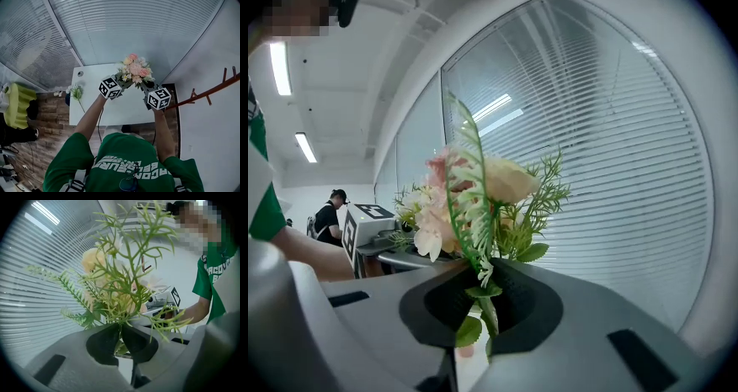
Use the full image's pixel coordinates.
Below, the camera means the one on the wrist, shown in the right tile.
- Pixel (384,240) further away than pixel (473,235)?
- Yes.
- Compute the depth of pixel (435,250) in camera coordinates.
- About 106 mm.
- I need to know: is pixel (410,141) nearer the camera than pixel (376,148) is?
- Yes.
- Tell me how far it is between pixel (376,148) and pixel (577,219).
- Around 4389 mm.
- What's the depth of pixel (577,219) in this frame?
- 370 mm, roughly.
